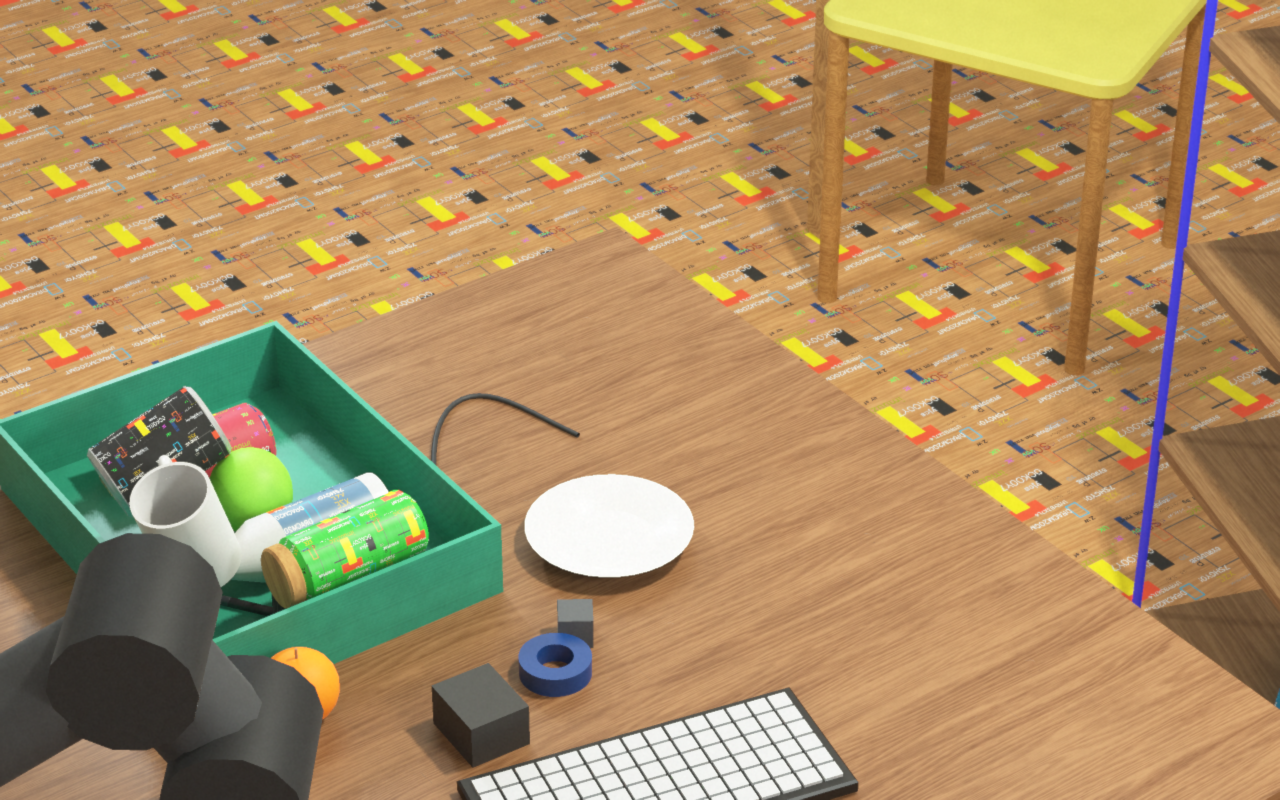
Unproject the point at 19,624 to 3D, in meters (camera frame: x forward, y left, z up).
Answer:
(2.571, 0.545, -0.197)

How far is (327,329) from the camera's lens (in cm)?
413.6

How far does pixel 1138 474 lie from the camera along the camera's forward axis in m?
3.853

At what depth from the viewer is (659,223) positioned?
14.352 ft

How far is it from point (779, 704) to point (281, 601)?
0.437 meters

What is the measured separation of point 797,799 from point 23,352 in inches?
79.48

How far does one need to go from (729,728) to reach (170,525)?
50.1cm

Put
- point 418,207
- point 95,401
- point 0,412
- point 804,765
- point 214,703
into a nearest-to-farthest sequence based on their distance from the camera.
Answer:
point 214,703 < point 804,765 < point 95,401 < point 0,412 < point 418,207

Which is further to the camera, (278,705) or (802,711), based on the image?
(802,711)

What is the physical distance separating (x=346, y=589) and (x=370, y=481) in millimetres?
171

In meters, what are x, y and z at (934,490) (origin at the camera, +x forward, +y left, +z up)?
(2.737, -0.275, -0.085)

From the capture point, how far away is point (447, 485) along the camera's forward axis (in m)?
2.621

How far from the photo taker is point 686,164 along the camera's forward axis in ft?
14.826

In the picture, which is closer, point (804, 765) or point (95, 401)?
point (804, 765)

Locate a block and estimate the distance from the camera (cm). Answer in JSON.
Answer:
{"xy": [576, 619], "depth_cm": 252.9}

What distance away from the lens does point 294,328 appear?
413.8 centimetres

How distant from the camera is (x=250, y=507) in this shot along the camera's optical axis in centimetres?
262.6

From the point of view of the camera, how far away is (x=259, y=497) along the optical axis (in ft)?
8.615
